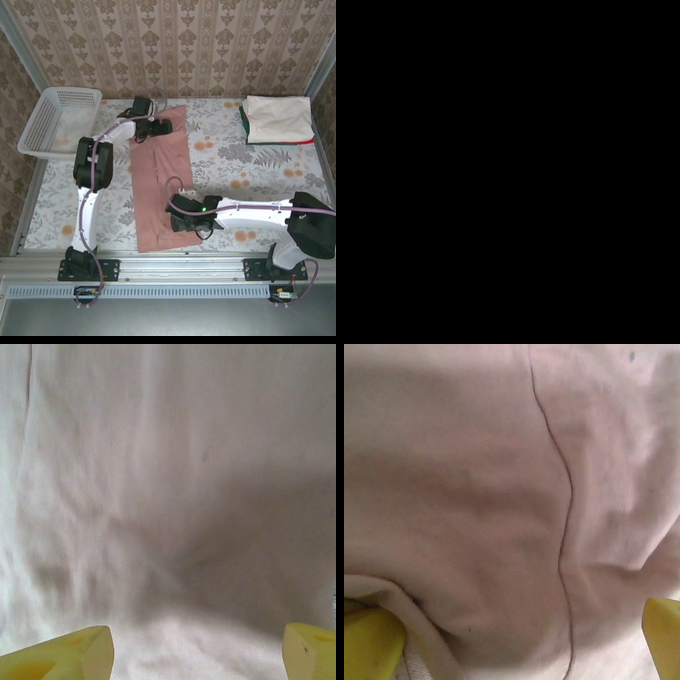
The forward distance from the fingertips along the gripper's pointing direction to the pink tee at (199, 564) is 4.3 cm.
